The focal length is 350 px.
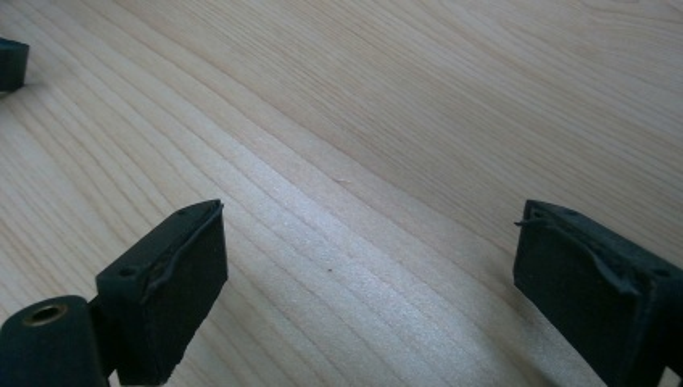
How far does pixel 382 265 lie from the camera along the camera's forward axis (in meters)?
0.113

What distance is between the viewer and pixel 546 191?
121 mm

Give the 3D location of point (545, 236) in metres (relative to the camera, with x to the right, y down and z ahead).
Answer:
(0.046, 0.010, 0.078)

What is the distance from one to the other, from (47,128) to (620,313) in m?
0.207

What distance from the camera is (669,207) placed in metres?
0.115

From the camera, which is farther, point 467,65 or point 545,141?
point 467,65

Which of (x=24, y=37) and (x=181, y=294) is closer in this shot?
(x=181, y=294)

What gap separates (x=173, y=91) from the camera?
0.158m

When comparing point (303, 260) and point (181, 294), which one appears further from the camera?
point (303, 260)

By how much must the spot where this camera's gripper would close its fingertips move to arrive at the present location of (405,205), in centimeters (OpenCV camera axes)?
(1.4, -0.2, 1.0)

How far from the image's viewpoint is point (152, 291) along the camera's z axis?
0.060 m

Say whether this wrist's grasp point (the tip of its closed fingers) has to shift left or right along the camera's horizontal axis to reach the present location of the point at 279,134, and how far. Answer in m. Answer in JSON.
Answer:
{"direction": "left", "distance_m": 0.033}

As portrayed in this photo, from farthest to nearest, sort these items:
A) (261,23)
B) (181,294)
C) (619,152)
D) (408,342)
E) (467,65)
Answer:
(261,23) > (467,65) > (619,152) > (408,342) > (181,294)

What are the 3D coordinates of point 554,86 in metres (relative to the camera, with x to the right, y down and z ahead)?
(0.088, -0.044, 0.143)

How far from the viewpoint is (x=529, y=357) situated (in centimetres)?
9.7

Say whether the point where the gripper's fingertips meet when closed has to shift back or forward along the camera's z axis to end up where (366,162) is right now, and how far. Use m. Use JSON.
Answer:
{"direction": "forward", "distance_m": 0.020}

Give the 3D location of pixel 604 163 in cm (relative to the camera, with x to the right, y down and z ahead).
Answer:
(9.5, -1.1, 12.4)

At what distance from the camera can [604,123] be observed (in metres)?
0.133

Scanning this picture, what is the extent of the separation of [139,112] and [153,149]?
0.024 meters

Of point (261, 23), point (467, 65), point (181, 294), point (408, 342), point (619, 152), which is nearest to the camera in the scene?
point (181, 294)

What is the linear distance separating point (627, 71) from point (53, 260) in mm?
234

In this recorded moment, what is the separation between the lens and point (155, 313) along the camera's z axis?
61mm

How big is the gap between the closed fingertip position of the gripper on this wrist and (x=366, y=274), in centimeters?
1.9

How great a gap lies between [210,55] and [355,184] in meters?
0.101

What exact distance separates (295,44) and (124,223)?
0.108 meters

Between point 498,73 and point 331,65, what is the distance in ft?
0.239

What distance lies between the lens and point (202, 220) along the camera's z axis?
0.263ft
